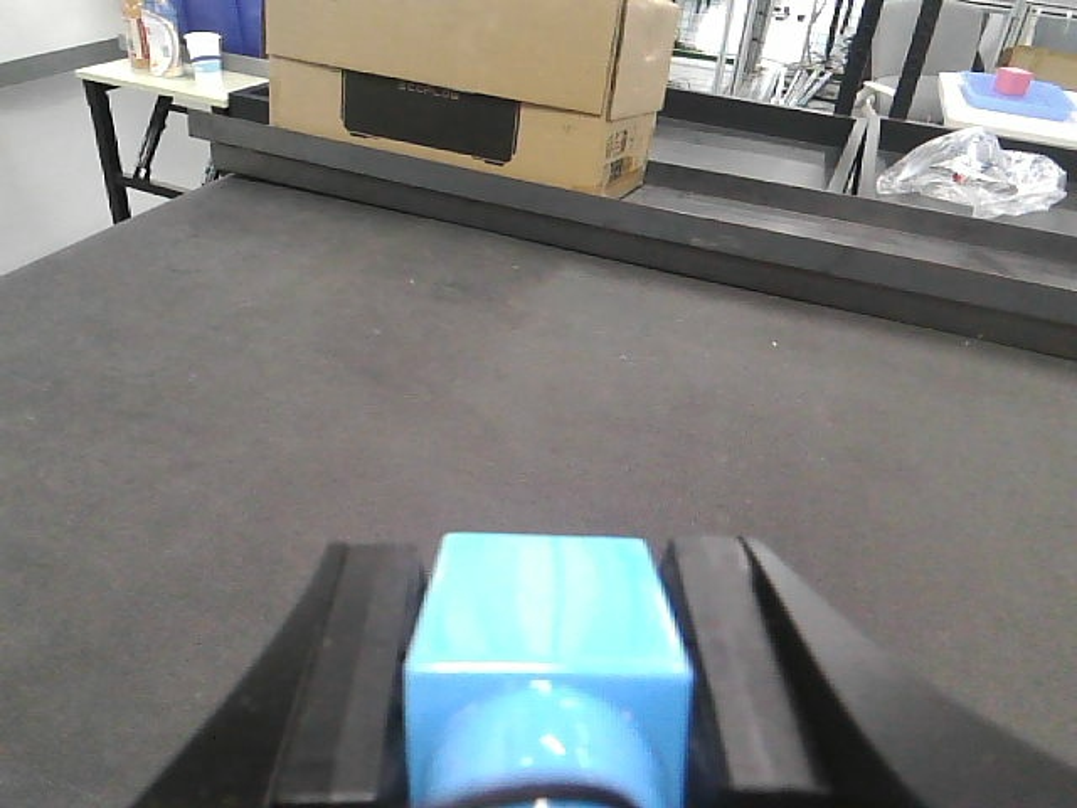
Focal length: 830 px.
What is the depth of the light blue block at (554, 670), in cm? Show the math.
True size ≈ 2.9 cm
Endpoints: (404, 669), (690, 671)
Size in pixels = √((690 - 404)² + (671 - 669)²) = 286 px
Depth = focal length · true size / size in pixels = 830 · 2.9 / 286 = 8.4 cm
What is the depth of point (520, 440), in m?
0.720
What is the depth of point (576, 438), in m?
0.728
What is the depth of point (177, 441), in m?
0.680
